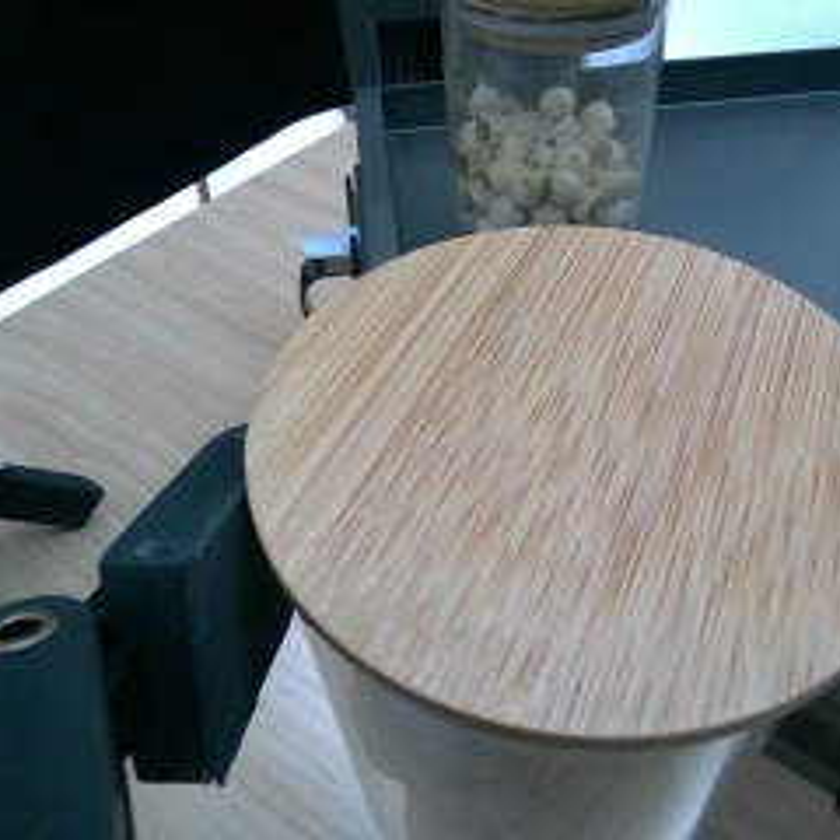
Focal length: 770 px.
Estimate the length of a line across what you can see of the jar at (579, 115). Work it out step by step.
Actual span ≈ 5.6 cm
Edges: (449, 115), (652, 115)
Span in pixels = 652 − 449 = 203 px
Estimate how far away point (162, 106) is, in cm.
120.1
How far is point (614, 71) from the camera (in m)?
0.193
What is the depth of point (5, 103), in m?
1.001
